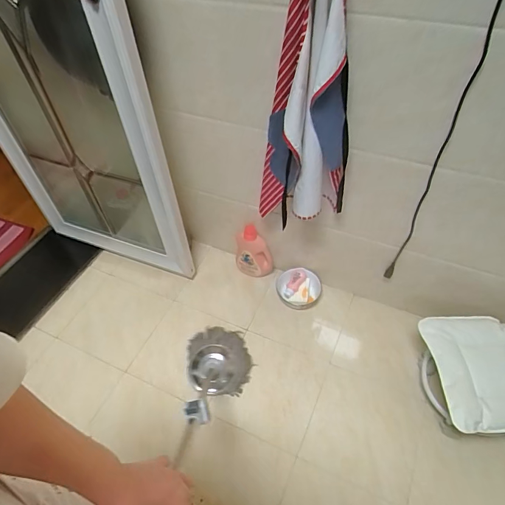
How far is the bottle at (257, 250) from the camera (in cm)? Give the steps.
Edge pixels: (244, 226), (267, 275)
True span ≈ 20.9 cm
Apparent span = √((267 − 244)² + (275 − 226)²) = 54 px
Focal length ≈ 380 px
Depth = focal length × true span / apparent span = 380 × 20.9 / 54 = 147.1 cm
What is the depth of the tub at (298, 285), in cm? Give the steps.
Edge pixels: (275, 288), (321, 288)
True span ≈ 17.3 cm
Apparent span = 321 − 275 = 46 px
Depth = focal length × true span / apparent span = 380 × 17.3 / 46 = 142.9 cm
